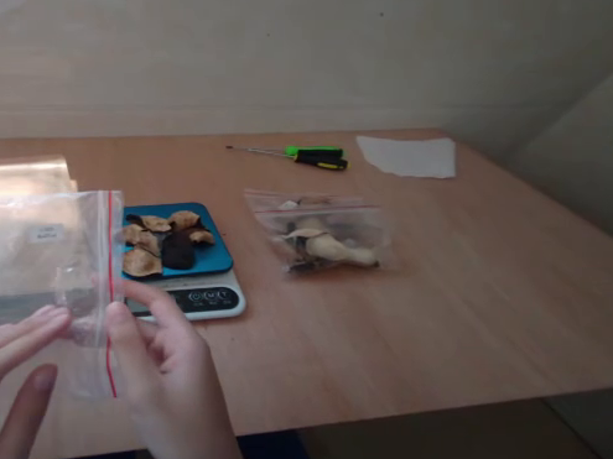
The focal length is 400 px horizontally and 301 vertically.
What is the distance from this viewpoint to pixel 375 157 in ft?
2.391

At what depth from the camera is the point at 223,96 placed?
58.4 centimetres

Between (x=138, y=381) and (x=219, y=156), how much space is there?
0.474 m

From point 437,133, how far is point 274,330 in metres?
0.621

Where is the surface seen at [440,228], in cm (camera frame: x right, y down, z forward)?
(16.0, -0.8, 62.2)

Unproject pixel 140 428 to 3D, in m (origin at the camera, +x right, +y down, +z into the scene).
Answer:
(-0.078, 0.126, 0.200)

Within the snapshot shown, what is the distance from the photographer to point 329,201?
22.65 inches

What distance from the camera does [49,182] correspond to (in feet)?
1.284

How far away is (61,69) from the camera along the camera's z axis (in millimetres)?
426

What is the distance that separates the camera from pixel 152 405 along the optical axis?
20.2 centimetres

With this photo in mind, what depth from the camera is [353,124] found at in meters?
0.755

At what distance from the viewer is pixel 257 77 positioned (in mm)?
578

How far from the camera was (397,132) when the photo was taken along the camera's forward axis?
81.1 centimetres

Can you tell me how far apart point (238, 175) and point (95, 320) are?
0.396m

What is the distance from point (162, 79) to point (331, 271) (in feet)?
1.331

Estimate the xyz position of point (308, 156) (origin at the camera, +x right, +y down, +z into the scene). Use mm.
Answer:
(7, -154, 664)
